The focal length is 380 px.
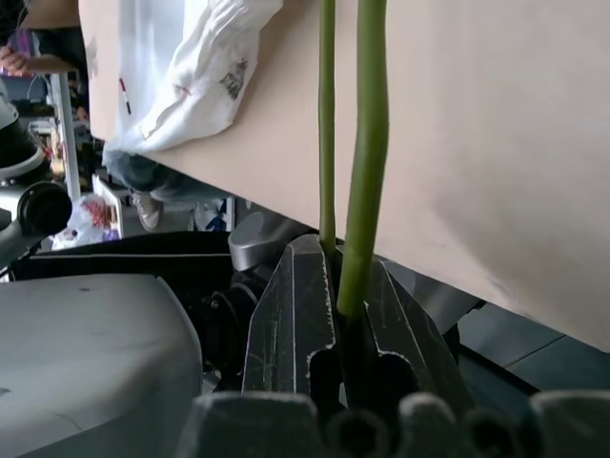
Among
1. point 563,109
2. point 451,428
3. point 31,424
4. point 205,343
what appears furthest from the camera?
point 205,343

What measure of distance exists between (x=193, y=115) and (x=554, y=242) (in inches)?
8.09

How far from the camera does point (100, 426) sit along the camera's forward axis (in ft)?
0.740

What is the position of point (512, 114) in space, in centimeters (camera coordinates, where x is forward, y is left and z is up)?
(11.5, -6.5, 3.4)

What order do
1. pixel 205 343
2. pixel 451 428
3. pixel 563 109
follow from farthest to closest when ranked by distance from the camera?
pixel 205 343 → pixel 563 109 → pixel 451 428

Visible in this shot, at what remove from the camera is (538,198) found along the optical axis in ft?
0.370

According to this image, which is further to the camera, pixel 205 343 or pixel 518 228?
pixel 205 343

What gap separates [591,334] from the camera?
4.24 inches

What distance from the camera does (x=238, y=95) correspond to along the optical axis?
0.220 metres

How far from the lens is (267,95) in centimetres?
21.7

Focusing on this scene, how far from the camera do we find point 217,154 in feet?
0.922

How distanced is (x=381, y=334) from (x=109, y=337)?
259 millimetres

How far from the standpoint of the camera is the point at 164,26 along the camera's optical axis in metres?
0.313

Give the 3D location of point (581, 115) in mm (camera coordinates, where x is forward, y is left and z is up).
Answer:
(101, -77, 30)

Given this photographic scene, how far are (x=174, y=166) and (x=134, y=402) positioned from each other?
0.213 metres

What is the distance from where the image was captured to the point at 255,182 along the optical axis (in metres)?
0.242

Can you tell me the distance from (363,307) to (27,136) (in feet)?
1.556

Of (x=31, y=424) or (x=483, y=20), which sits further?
(x=31, y=424)

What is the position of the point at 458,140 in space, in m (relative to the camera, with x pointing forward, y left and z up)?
(0.130, -0.055, 0.030)

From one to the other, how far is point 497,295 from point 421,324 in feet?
0.260

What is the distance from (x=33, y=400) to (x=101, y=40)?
0.561 m

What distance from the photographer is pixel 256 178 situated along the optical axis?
241 mm
